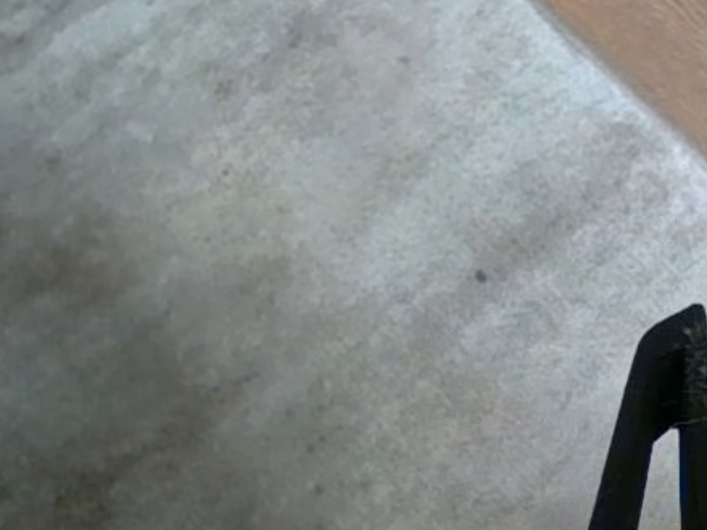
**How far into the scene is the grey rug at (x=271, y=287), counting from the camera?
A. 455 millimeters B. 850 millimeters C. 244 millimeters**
B. 850 millimeters

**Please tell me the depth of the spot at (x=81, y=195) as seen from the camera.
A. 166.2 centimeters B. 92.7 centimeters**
B. 92.7 centimeters

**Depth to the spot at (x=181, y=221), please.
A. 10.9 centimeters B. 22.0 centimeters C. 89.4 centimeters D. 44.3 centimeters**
C. 89.4 centimeters

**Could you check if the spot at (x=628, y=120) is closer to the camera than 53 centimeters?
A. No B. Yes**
A. No

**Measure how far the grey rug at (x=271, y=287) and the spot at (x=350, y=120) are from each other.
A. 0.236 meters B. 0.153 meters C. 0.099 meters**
B. 0.153 meters

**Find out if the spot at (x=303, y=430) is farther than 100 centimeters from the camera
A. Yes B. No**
B. No

